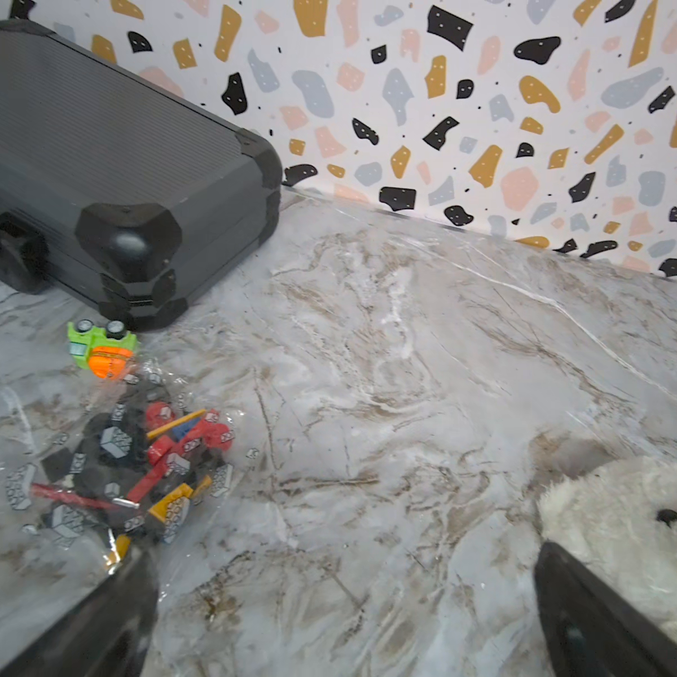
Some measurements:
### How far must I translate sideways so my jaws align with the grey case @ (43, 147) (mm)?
229 mm left.

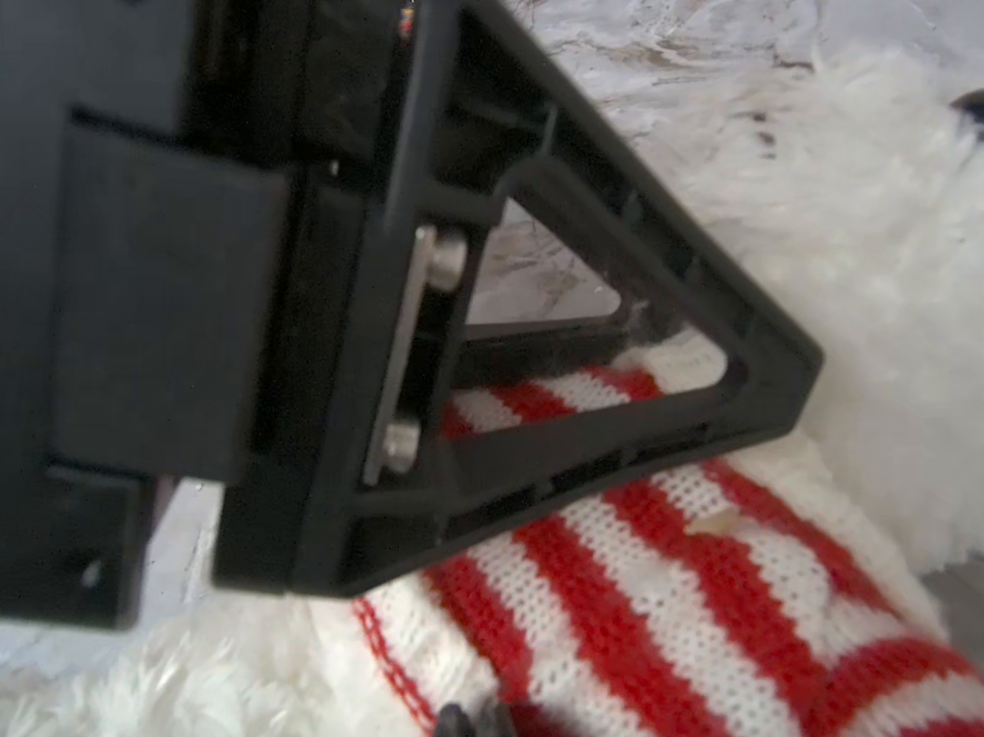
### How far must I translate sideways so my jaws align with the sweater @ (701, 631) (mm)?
33 mm right.

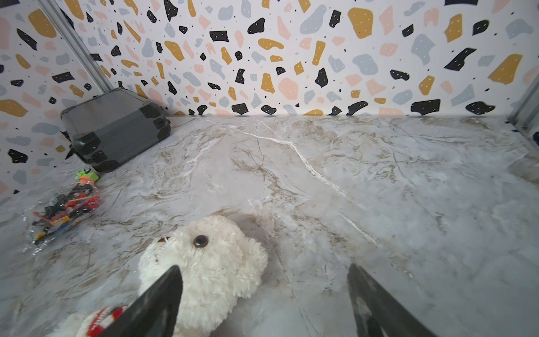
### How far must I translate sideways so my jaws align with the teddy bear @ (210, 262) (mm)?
55 mm left.

